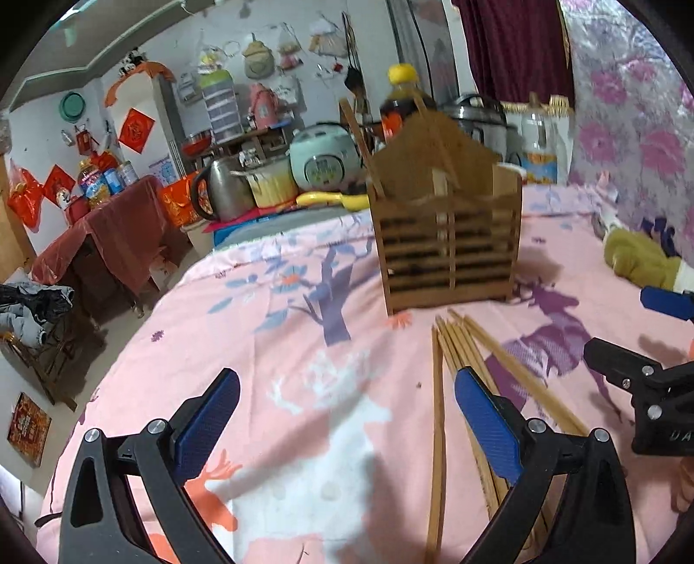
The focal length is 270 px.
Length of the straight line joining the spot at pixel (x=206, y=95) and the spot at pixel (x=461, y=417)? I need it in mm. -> 2230 millimeters.
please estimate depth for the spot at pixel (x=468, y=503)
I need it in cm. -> 11.1 centimeters.
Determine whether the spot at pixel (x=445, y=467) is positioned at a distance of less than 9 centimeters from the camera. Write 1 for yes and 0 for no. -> 0
